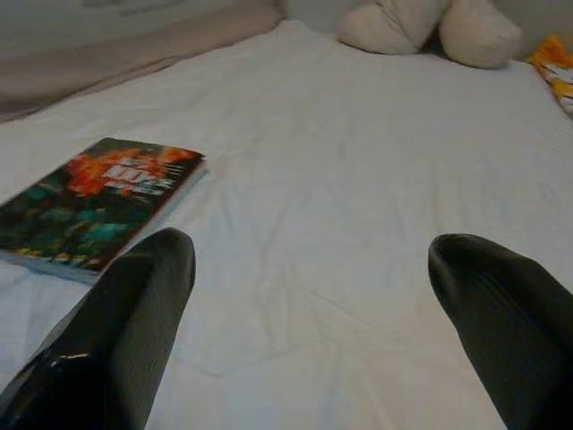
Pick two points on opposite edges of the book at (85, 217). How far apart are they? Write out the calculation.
Physical size: about 21.2 cm
Opposite edges: (18, 263), (188, 150)
Size in the image = sqrt((188 - 18)^2 + (263 - 150)^2) = 204 px
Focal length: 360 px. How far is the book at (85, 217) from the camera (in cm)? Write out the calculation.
Distance from the camera = focal length * physical size / size in the image = 360 * 21.2 / 204 = 37.4 cm
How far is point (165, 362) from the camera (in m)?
0.08
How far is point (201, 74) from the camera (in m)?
0.75
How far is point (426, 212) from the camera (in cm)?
41.5
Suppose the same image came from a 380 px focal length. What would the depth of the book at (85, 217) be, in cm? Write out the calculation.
Distance from the camera = focal length * physical size / size in the image = 380 * 21.2 / 204 = 39.5 cm
